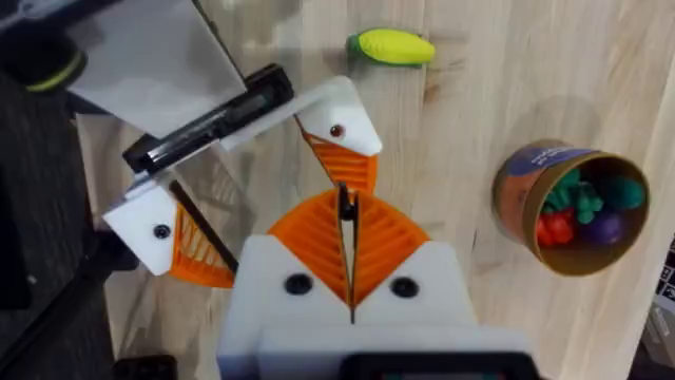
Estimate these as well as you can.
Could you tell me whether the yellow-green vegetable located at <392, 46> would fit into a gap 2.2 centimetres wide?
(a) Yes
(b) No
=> (b) No
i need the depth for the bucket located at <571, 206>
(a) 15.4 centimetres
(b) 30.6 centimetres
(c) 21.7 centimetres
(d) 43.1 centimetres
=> (d) 43.1 centimetres
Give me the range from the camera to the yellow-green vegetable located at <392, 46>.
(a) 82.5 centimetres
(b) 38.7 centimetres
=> (b) 38.7 centimetres
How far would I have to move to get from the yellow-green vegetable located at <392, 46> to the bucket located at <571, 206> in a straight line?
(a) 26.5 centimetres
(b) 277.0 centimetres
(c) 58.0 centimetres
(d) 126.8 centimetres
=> (a) 26.5 centimetres
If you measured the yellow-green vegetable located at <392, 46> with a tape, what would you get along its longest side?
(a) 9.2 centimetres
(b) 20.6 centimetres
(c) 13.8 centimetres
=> (a) 9.2 centimetres
